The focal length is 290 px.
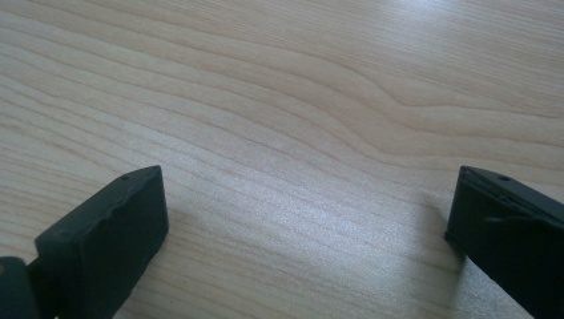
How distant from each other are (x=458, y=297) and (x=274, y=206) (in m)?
0.063

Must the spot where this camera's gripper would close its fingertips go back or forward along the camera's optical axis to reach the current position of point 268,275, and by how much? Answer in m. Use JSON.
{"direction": "back", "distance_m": 0.022}

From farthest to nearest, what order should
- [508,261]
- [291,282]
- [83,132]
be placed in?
[83,132] > [291,282] > [508,261]

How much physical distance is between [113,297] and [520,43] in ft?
0.605

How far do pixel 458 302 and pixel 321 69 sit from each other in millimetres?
99

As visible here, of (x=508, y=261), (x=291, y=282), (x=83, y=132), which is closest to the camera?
(x=508, y=261)

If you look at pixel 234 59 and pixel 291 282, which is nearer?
pixel 291 282

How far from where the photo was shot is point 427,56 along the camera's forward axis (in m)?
0.131

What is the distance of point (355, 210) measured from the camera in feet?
0.325

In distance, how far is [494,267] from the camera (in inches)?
2.76

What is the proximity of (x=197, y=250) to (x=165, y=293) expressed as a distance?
1.5 cm

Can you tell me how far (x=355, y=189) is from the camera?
0.103 meters

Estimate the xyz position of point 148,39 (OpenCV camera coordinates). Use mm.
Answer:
(-63, -57, 137)

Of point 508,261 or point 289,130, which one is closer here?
point 508,261

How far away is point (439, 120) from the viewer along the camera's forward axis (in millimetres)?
116

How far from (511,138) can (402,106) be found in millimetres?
43

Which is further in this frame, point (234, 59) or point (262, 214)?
point (234, 59)

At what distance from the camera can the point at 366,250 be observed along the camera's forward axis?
94 mm

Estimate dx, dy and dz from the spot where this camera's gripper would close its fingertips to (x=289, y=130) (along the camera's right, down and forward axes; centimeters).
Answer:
(-0.6, -1.8, 0.1)

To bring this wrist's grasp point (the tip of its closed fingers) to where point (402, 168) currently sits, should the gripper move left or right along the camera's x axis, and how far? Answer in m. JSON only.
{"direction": "right", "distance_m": 0.036}

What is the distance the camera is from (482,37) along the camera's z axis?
13.5 cm

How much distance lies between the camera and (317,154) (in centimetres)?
10.9

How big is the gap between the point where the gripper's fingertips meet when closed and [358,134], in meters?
0.026

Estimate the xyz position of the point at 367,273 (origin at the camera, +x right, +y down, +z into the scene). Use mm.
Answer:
(27, 36, 91)

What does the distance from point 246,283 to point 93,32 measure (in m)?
0.138

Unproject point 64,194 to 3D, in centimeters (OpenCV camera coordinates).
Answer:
(-7.7, 1.3, 10.2)

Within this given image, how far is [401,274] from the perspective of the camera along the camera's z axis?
0.296ft
